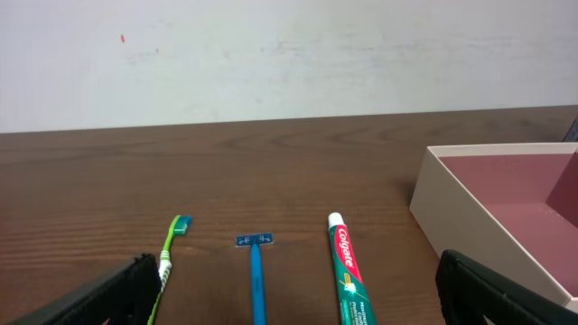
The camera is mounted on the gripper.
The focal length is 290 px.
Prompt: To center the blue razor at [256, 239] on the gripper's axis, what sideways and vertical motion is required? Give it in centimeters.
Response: left: 3.9 / down: 15.0

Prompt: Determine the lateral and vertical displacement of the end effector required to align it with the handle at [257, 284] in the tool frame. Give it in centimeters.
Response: left: 3.0 / down: 14.6

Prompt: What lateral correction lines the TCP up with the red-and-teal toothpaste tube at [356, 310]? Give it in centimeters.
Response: right: 5.6

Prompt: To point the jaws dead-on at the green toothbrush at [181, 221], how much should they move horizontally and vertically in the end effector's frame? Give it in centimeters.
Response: left: 12.9 / down: 14.3

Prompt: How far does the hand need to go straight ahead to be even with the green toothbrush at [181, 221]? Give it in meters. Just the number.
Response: 0.209

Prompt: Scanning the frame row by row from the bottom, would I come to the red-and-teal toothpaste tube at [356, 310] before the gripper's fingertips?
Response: yes

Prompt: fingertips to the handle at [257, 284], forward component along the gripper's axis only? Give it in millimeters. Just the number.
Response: 121

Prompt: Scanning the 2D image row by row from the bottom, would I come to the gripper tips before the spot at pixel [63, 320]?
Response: no

